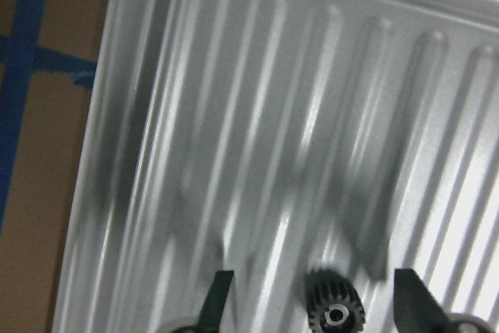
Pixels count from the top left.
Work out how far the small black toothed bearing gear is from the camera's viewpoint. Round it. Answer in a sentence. The picture puts the small black toothed bearing gear at a depth of 15cm.
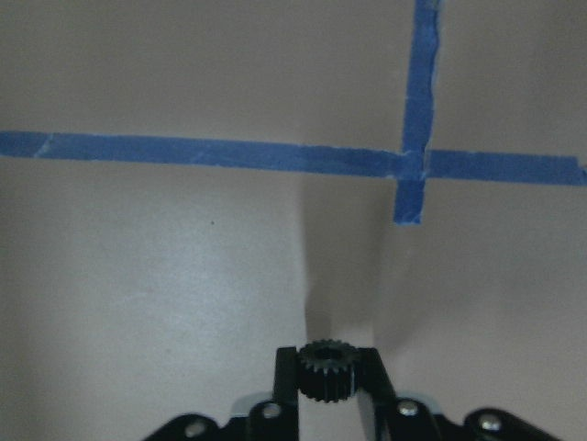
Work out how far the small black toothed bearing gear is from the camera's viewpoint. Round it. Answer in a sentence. The picture puts the small black toothed bearing gear at a depth of 13cm.
